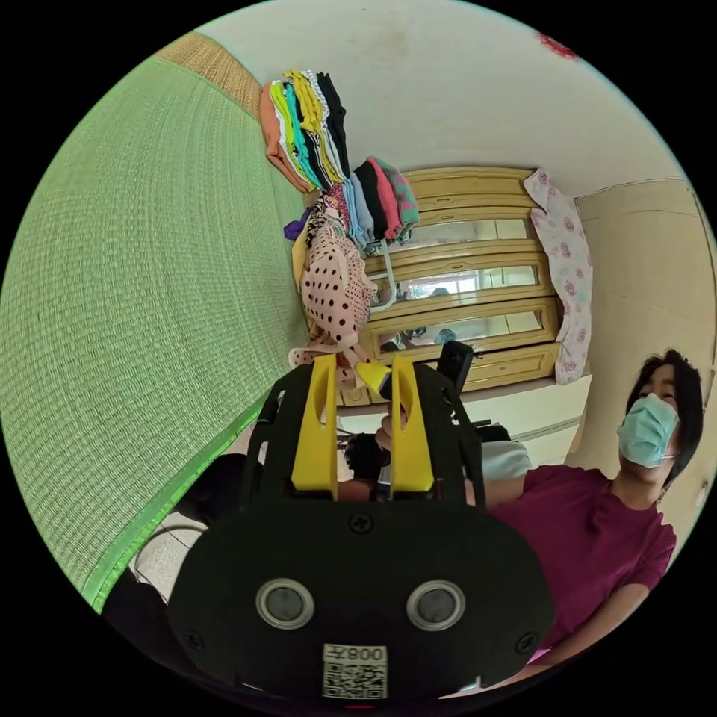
[request] Straight-line distance, the surface at (470, 228) to the surface at (453, 242)? Report lengths in m. Number only.
[reply] 0.30
[request] I need the actual distance from the surface at (451, 191) to the surface at (477, 203), not the on-screen one. Report lengths in m. Number only.
[reply] 0.34
[request] Camera-to-surface at (451, 191) range? Report lengths in m. Number only.
[reply] 1.80
[request] how far apart the surface at (447, 231) and the surface at (494, 309)
Report lengths in m. Number only.
[reply] 1.15
